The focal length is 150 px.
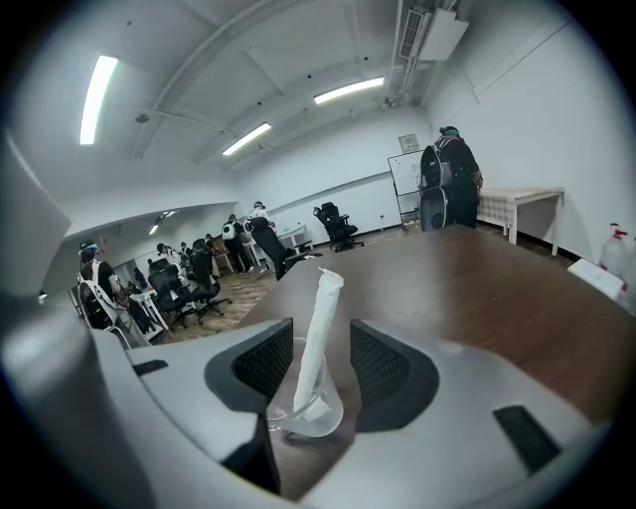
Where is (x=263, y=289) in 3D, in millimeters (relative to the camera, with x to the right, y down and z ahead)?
(-1042, 735, 2698)

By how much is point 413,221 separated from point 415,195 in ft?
2.257

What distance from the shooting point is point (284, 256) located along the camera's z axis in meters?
1.818

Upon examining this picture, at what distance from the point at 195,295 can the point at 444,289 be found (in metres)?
2.962

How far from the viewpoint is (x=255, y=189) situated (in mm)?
4528

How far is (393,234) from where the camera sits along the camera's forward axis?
11.865 feet

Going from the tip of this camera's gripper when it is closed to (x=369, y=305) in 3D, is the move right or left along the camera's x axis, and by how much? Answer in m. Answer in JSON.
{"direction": "right", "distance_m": 0.125}

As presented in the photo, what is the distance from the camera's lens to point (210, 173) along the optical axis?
3627 millimetres

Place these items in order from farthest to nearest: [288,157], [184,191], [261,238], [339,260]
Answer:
[288,157], [184,191], [261,238], [339,260]

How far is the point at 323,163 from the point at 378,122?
6.105ft

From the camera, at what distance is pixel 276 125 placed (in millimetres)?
3079

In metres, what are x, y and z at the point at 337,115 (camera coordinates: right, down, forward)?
(0.467, -3.444, 3.057)

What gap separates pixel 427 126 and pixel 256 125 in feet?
14.262

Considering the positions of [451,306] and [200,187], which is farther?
[200,187]

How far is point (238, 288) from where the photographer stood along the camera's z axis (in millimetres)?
3165

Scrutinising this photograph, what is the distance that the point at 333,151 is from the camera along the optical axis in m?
3.651

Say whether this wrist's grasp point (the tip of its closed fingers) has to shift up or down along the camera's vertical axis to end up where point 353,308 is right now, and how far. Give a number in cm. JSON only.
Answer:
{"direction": "down", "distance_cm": 8.5}

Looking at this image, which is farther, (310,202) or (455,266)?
(310,202)

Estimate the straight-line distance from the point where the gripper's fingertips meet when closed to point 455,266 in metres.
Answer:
0.463

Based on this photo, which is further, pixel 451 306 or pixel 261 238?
pixel 261 238

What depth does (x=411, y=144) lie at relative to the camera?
10.085 ft

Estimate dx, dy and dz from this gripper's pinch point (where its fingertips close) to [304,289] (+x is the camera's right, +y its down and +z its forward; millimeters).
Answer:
(-41, 75, 378)

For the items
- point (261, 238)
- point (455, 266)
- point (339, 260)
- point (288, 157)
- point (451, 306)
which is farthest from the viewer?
point (288, 157)

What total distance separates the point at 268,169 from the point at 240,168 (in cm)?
110.3

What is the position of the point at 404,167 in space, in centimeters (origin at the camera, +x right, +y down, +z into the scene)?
(206.3, -200.4, 305.7)

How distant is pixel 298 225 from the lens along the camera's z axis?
15.292 feet

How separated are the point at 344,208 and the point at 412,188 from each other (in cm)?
189.3
